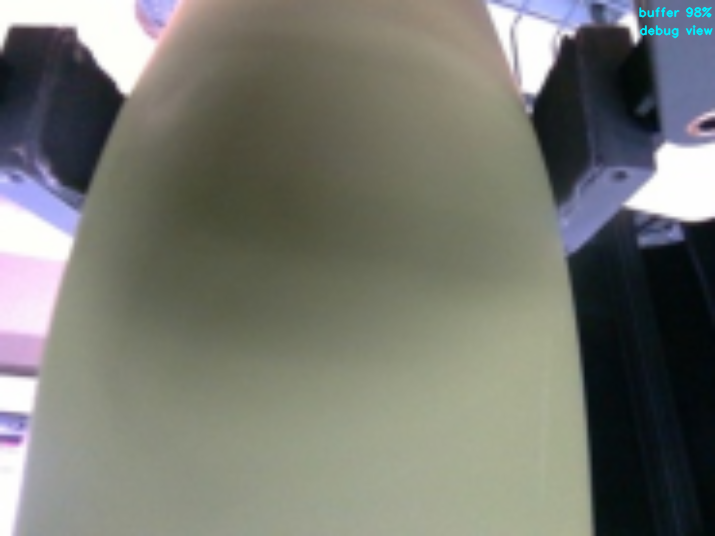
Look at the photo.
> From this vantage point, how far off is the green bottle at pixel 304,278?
Its depth is about 4.9 centimeters.
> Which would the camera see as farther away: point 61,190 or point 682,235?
Point 682,235, it's more distant.
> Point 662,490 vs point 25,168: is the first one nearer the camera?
no
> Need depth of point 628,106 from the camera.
Estimated at 6.8 centimeters.
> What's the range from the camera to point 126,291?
Around 5.2 centimeters.
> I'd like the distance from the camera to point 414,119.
I'd estimate 6.0 centimeters.
